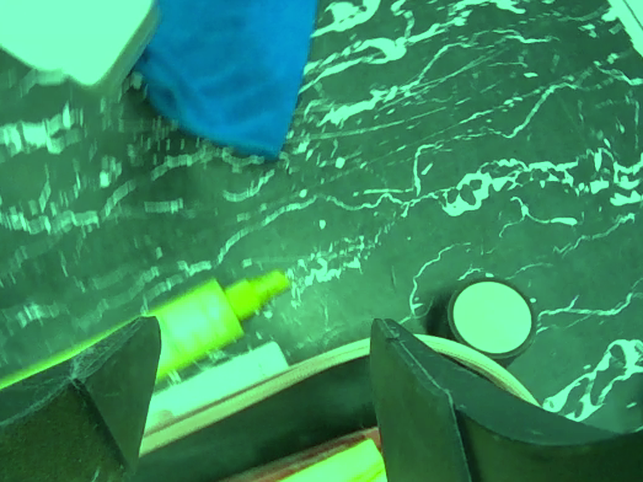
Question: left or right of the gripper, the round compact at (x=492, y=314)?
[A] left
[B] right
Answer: B

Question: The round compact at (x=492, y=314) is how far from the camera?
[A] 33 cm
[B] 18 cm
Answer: A

